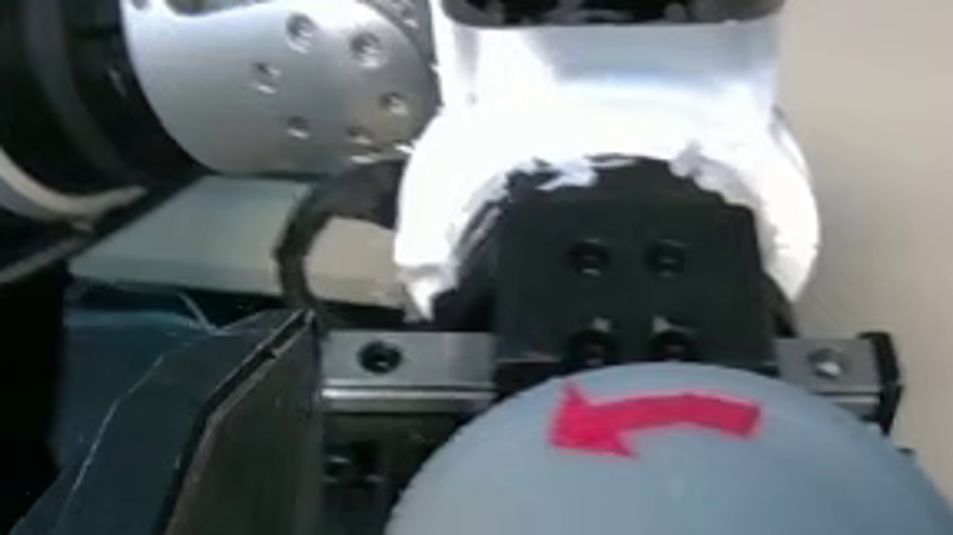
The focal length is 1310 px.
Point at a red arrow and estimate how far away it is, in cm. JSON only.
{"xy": [596, 430], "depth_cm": 11.6}
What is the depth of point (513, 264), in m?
0.170
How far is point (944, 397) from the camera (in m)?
0.399
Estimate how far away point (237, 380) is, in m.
0.104
